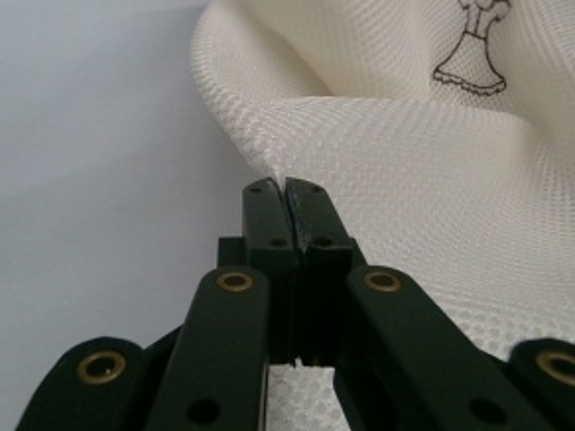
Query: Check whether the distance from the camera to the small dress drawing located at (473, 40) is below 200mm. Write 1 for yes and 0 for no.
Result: 0
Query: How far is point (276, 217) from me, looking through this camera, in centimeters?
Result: Approximately 9.5cm.
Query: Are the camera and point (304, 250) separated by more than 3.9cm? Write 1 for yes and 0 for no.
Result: 1
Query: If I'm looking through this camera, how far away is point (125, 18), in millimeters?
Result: Point (125, 18) sits about 243mm away.
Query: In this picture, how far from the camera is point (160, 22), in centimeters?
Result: About 25.5cm.
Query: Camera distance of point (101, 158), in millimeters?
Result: About 199mm from the camera.
